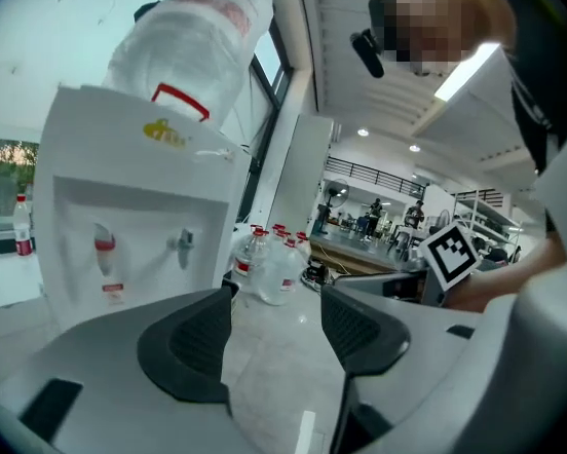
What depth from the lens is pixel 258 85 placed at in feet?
3.72

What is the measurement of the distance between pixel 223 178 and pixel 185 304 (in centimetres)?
21.1

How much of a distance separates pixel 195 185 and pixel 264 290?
3.532 ft

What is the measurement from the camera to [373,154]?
5.73 m

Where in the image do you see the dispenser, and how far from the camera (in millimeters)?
(141,222), 165 millimeters

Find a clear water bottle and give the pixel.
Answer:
(195, 45)

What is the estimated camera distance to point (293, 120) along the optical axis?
5.250ft

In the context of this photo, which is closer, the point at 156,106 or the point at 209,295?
the point at 209,295

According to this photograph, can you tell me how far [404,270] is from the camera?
0.19m

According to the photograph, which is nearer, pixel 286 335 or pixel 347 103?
pixel 286 335

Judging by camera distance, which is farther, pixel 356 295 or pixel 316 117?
pixel 316 117

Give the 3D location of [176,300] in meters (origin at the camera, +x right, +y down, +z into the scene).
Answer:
(-0.052, 0.037, 0.064)

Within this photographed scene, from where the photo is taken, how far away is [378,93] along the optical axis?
1761 mm

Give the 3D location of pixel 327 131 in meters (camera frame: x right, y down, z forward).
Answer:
(0.508, -1.076, 1.551)

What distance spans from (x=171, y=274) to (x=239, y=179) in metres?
0.22

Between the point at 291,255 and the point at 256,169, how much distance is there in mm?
1118

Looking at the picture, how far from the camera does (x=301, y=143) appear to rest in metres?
1.62

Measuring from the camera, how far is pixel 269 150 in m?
1.69

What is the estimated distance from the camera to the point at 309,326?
999 millimetres
